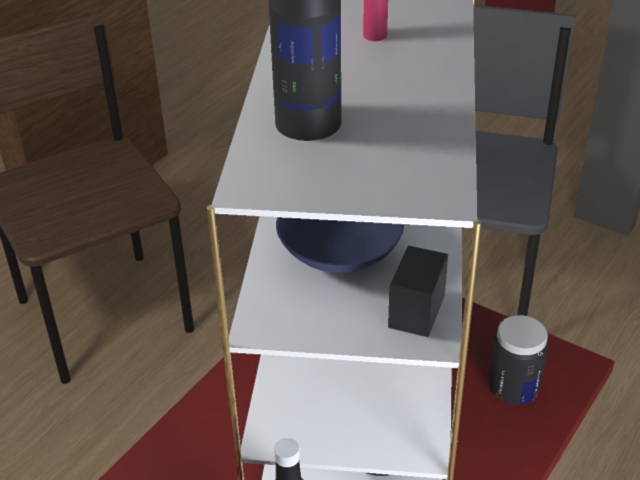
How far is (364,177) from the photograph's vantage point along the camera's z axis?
1049mm

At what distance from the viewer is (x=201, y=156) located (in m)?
3.599

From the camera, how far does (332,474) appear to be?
1500 mm

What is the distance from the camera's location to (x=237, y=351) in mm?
1145

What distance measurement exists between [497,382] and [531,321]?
4.50 inches

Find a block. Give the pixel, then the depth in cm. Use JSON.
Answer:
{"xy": [417, 291], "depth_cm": 111.0}

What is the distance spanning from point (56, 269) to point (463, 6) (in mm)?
2095

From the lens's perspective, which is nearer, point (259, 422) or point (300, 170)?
point (300, 170)

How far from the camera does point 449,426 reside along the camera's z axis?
4.289 ft

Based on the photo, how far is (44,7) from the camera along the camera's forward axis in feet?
9.410

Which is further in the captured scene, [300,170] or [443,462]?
[443,462]

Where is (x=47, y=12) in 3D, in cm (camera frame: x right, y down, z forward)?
(-79.5, -66.4, 288.4)

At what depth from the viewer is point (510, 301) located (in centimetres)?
297.8

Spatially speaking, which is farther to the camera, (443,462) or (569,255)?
(569,255)

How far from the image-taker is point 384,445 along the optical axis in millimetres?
1285

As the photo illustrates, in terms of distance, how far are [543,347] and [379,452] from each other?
39.5cm

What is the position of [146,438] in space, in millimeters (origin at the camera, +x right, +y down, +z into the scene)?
(-275, 315, 1569)

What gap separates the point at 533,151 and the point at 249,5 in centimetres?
214.5
